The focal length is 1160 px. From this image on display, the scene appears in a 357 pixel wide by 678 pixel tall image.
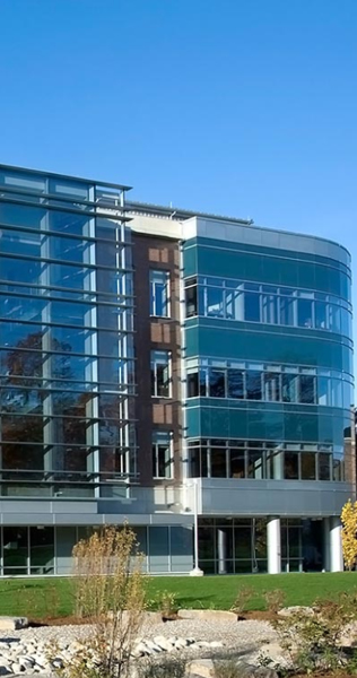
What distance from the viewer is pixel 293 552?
56531 mm

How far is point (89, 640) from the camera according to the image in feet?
43.5

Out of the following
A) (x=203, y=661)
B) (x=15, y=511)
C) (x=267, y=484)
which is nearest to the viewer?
(x=203, y=661)

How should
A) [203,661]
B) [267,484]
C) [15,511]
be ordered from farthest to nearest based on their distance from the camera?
[267,484], [15,511], [203,661]

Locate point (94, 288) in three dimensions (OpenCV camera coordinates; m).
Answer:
(-3.57, -2.13, 49.25)

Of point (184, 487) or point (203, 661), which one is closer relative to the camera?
point (203, 661)

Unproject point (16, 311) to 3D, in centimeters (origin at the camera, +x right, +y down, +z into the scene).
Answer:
(-654, -112, 4684)

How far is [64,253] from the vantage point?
4859 cm

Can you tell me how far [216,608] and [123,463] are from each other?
24.6 m

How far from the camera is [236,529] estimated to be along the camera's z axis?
5444 cm

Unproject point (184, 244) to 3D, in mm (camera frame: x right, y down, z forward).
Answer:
(291, -4425, 54500)

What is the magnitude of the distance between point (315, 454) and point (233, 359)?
263 inches

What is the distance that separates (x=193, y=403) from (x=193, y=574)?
25.7ft

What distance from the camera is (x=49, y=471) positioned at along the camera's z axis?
46.5m

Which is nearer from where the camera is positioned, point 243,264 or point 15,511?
point 15,511

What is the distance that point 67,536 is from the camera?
1879 inches

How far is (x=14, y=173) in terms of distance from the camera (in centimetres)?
4769

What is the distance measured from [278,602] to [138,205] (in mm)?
35353

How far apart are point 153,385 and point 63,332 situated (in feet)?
23.0

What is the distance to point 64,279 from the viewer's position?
48.3 m

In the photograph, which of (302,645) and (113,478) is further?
(113,478)

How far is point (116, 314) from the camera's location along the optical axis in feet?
165

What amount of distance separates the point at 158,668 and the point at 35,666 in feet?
12.1
